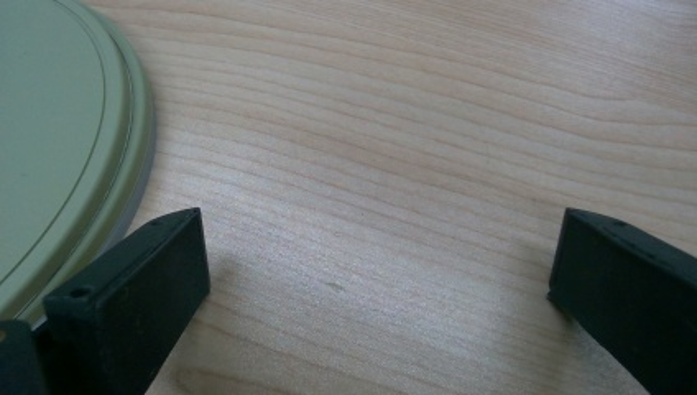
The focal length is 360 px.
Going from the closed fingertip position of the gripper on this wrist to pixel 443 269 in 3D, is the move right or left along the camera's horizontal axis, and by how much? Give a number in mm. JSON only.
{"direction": "right", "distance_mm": 17}

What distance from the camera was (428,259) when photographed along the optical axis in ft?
0.32

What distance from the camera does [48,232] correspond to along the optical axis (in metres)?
0.09

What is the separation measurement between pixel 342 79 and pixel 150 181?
7.2cm

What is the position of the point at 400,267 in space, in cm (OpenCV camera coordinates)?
(1.4, 1.9, 9.8)

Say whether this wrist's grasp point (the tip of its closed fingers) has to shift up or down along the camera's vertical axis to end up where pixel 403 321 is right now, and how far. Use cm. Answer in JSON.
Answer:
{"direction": "down", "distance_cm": 2.5}

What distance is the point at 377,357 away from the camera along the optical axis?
0.09 m

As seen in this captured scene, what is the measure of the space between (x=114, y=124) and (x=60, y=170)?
0.02 meters

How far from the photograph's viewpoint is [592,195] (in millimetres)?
107

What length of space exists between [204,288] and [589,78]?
0.14 m

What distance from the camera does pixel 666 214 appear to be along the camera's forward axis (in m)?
0.10

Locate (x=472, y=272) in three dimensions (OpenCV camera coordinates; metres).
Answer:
(0.034, 0.020, 0.097)

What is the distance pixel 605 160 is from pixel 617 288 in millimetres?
61

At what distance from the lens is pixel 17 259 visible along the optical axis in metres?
0.09

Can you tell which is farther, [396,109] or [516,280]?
[396,109]

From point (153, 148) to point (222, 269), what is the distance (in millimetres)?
48

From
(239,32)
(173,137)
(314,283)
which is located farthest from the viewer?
(239,32)

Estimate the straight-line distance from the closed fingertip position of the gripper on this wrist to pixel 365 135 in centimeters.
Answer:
2.7

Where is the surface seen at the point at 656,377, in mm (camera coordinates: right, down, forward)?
(53, 31, 61)

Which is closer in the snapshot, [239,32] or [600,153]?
[600,153]

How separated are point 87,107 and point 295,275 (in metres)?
0.09

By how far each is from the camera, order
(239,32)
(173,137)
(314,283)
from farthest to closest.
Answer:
(239,32) > (173,137) > (314,283)

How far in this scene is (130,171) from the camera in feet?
0.34

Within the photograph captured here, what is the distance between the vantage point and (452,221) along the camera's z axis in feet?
0.34

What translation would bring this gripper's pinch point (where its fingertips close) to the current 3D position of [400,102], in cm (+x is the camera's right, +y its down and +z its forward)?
(0.9, -3.9, 1.0)

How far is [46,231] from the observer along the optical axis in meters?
0.09

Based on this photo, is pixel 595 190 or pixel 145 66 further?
pixel 145 66
